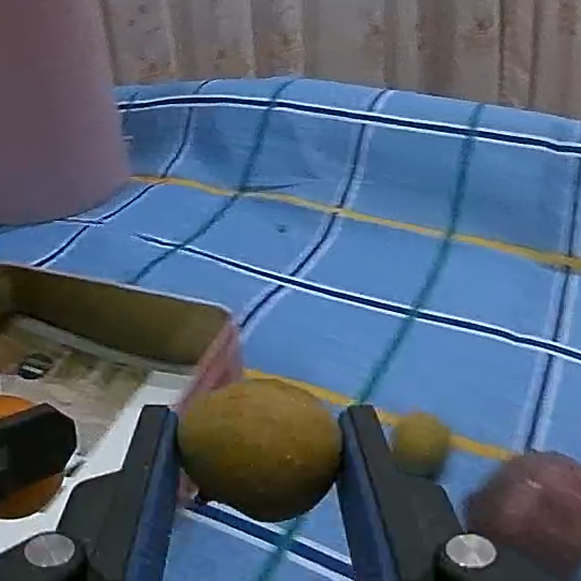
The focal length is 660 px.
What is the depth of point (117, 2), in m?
1.040
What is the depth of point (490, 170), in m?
0.406
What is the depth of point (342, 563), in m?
0.220
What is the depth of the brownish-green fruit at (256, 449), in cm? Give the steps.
Actual size ≈ 2.3 cm
Edge pixels: (233, 507), (285, 381)
Apparent size = √((285 − 233)² + (507 − 381)²) = 136 px
Depth = focal length × actual size / apparent size = 660 × 2.3 / 136 = 11.2 cm
